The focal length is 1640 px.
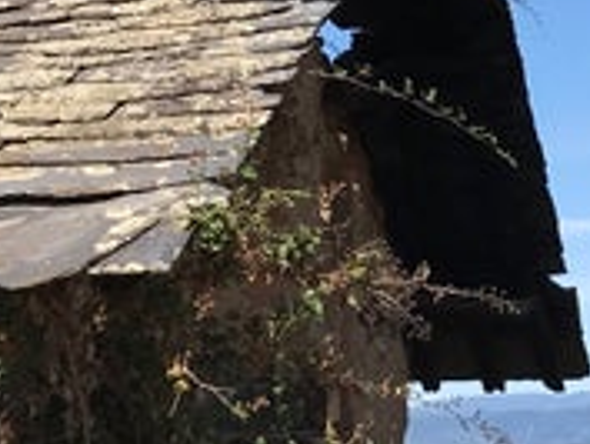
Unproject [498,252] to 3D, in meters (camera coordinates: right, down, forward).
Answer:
(1.03, 0.15, 8.26)

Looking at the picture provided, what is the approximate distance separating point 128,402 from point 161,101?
33.6 inches

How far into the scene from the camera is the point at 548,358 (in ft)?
30.0

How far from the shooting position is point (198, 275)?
174 inches

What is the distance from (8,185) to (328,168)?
9.27 ft

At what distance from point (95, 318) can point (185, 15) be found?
1.35 metres

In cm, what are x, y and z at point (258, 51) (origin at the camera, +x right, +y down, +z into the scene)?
(-10, -50, 493)

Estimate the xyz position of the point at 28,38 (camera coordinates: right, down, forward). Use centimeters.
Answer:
(-85, -59, 554)

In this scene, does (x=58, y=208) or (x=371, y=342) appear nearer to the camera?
(x=58, y=208)

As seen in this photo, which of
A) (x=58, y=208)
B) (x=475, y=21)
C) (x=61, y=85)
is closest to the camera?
(x=58, y=208)

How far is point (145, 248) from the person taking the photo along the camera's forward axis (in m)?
3.87

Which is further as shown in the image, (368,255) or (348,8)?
(348,8)

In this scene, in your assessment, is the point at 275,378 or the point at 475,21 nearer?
the point at 275,378

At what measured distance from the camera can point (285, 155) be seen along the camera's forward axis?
5977mm

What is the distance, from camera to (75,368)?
449 cm

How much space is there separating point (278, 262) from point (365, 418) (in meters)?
3.02

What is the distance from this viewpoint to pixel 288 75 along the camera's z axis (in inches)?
186

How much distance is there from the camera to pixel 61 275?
12.7 feet

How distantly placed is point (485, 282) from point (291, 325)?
13.0 feet

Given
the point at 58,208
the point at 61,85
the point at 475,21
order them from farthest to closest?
the point at 475,21 > the point at 61,85 > the point at 58,208

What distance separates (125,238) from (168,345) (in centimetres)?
77

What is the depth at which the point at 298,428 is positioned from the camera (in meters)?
5.83

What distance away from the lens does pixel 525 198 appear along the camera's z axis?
7.84m
